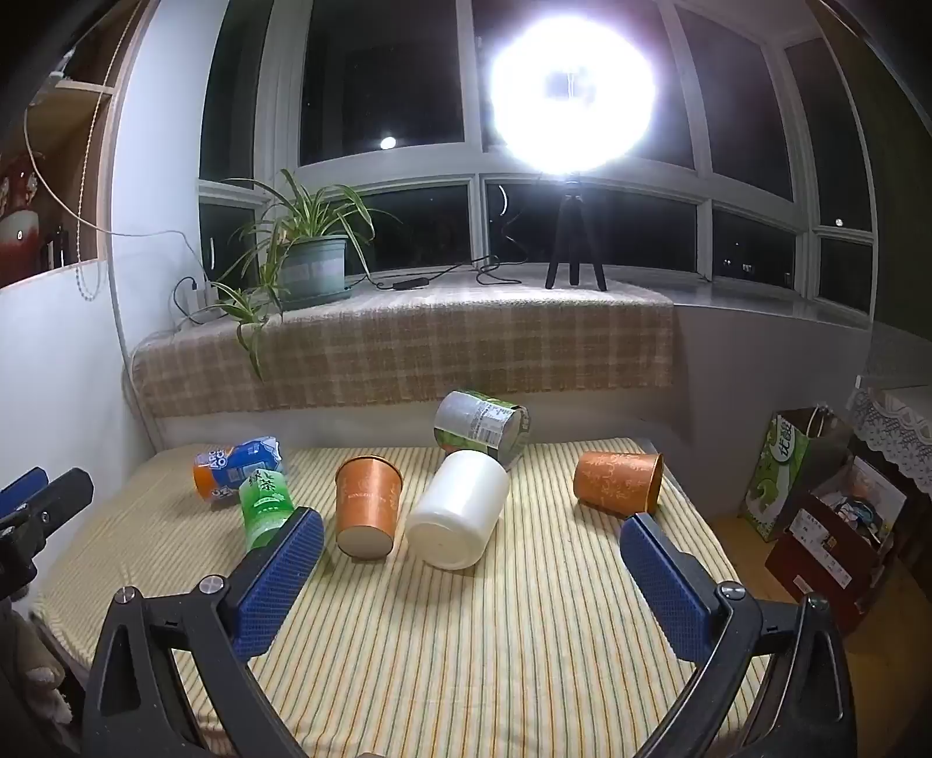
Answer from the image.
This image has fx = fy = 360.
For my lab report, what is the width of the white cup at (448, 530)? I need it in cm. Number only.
6.6
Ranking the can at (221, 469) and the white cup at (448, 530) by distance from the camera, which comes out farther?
can
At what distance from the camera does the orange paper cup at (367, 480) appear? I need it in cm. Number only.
32.7
